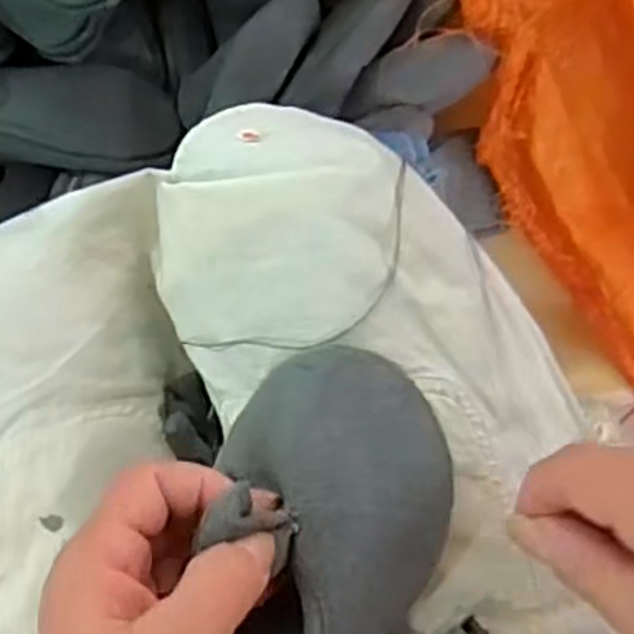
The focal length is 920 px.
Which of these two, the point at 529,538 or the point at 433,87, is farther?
the point at 433,87

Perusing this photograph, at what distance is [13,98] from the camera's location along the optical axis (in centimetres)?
71.6

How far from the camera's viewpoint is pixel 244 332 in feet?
1.262

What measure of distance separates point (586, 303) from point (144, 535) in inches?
22.29

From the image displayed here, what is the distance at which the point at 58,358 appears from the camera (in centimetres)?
40.3

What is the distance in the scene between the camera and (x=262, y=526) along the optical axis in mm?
324

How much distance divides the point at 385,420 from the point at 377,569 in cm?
5.3

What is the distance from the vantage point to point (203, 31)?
0.784m

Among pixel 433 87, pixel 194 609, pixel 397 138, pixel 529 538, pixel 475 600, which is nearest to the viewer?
pixel 194 609

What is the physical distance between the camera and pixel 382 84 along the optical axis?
746 mm

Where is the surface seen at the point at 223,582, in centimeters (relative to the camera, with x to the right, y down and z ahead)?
(-3.1, 8.6, 29.6)

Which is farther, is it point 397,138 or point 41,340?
point 397,138

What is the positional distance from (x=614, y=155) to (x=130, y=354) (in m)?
0.529

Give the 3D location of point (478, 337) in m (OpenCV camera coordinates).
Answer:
(0.066, 0.008, 0.399)

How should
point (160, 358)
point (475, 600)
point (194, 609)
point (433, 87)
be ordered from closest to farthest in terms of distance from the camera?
point (194, 609), point (475, 600), point (160, 358), point (433, 87)

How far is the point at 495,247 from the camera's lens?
0.812 meters

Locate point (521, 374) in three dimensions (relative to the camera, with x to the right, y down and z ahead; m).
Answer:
(0.086, 0.025, 0.413)

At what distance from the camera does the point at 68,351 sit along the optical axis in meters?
0.406

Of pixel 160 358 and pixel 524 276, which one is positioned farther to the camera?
pixel 524 276

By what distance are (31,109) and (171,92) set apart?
0.125 m

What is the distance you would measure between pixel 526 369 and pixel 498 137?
0.415 meters

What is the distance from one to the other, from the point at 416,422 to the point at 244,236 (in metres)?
0.101

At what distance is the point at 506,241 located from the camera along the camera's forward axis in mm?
809
